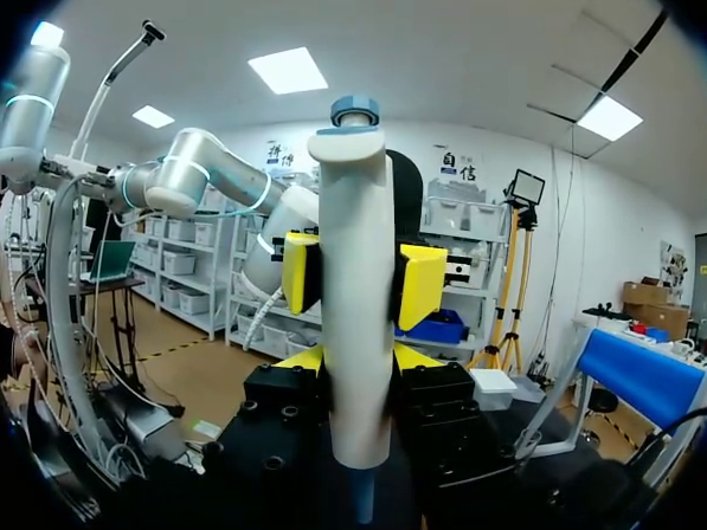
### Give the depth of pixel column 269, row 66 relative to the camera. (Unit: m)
Roughly 1.577 m from the viewpoint.

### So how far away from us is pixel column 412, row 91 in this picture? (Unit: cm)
Somewhere near 183.0 cm.

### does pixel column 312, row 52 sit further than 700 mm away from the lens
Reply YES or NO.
YES

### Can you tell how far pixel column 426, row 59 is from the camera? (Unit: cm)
Somewhere near 136.0 cm.

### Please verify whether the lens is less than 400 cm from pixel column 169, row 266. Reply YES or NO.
YES

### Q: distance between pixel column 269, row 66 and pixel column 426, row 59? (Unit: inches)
About 52.4 in, straight-line.

